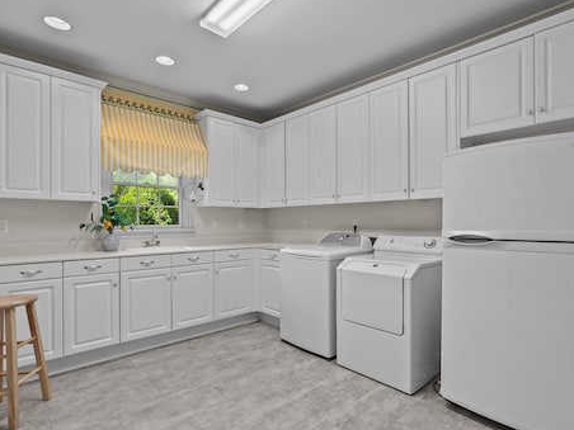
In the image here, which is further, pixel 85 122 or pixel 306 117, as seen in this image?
pixel 306 117

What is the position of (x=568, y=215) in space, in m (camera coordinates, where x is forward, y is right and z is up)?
(1.67, 1.40, 0.00)

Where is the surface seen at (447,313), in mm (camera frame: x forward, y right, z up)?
(2137, 1009, -619)

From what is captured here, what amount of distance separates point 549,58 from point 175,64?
2928mm

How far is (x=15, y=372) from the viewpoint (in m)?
2.09

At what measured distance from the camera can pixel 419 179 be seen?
285 cm

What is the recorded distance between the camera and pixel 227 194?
4.17 m

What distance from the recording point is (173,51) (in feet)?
9.92

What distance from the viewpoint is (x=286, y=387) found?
2493 mm

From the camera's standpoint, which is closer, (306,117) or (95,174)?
(95,174)

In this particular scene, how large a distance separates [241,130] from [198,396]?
2.97 meters

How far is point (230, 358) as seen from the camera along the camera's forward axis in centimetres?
303

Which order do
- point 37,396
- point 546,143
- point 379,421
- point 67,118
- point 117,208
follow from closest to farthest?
point 546,143
point 379,421
point 37,396
point 67,118
point 117,208

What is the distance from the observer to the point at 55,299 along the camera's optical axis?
274 cm

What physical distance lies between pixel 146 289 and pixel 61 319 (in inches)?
25.7

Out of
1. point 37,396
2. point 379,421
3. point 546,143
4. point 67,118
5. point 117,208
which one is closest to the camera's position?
point 546,143

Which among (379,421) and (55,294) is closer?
(379,421)

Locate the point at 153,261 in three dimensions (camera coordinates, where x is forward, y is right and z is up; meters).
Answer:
(3.24, -1.21, -0.43)

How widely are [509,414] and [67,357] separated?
3106 mm

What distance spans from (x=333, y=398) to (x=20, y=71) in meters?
3.40

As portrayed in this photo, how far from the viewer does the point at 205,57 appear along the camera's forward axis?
313 centimetres

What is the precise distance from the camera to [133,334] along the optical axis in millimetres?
3123

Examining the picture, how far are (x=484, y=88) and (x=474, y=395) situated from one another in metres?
2.03
